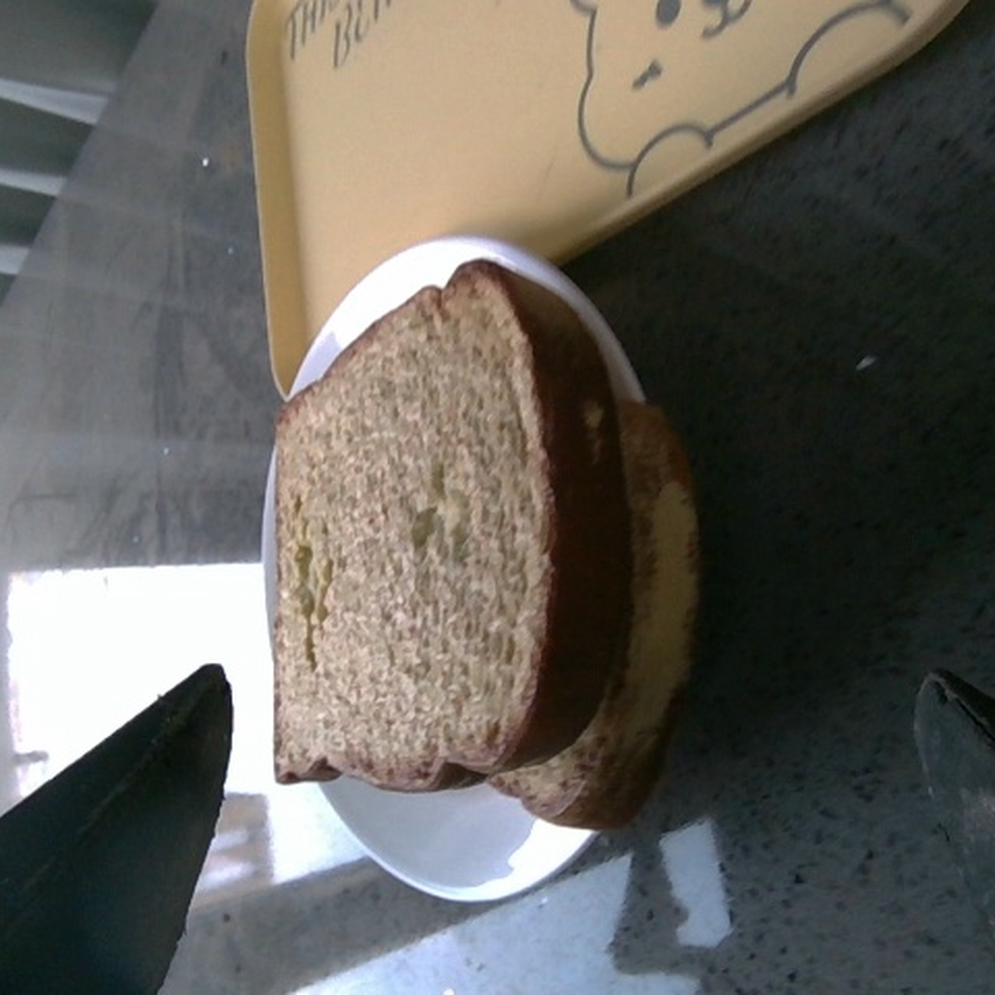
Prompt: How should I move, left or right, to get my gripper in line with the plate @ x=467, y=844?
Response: left

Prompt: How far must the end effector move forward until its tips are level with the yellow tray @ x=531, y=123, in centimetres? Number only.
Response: 21.9

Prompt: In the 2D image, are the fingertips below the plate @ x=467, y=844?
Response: no

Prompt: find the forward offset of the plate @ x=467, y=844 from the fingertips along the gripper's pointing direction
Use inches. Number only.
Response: 3.3

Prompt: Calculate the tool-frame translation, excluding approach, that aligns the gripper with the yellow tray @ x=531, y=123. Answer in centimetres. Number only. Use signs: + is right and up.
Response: (-0.1, 4.4)

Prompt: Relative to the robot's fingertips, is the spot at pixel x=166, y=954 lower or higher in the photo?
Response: lower

